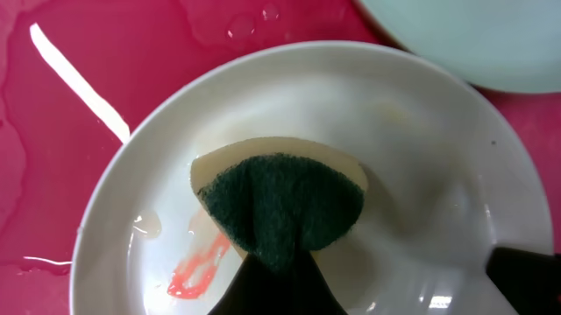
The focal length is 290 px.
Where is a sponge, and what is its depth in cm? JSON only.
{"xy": [279, 193], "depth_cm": 8.7}
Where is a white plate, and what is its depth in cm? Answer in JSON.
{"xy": [349, 95], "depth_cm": 11.1}
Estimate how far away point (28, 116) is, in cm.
10.7
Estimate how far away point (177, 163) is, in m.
0.112
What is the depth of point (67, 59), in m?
0.107
